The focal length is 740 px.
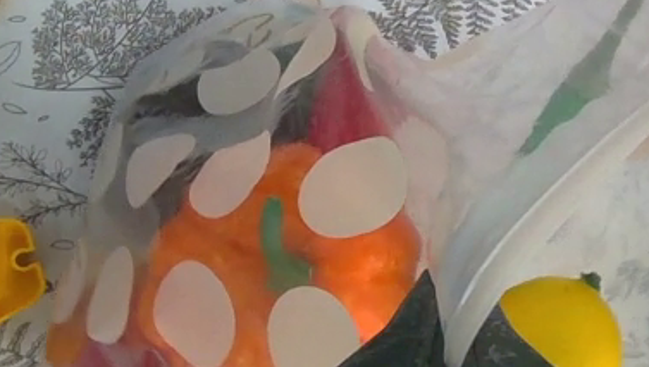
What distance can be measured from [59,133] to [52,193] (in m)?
0.026

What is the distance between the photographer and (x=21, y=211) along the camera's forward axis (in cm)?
33.3

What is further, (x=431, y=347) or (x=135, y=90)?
(x=135, y=90)

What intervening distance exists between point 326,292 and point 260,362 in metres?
0.027

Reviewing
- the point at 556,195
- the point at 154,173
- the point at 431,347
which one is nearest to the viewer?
the point at 431,347

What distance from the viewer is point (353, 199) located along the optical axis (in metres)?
0.184

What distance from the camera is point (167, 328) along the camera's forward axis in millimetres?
212

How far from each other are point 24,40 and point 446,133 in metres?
0.220

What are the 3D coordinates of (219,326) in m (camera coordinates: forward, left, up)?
(0.201, 0.026, -0.037)

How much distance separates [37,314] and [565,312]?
229 mm

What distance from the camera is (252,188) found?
20.7 cm

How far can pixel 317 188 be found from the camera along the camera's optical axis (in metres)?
0.192

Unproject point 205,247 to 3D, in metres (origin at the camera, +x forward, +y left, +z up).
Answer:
(0.210, 0.031, -0.017)

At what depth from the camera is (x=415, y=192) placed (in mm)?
175

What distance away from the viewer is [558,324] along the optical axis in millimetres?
198

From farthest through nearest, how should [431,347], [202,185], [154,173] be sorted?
[154,173] > [202,185] > [431,347]

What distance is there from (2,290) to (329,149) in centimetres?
18.2

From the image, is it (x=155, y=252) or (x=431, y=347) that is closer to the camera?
(x=431, y=347)

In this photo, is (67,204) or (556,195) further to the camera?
(67,204)

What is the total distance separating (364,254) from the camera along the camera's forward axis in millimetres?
176

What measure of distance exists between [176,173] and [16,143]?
13.0 cm

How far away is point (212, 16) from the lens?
35.2 cm

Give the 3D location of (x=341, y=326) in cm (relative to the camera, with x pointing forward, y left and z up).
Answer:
(17.6, -0.5, -3.4)
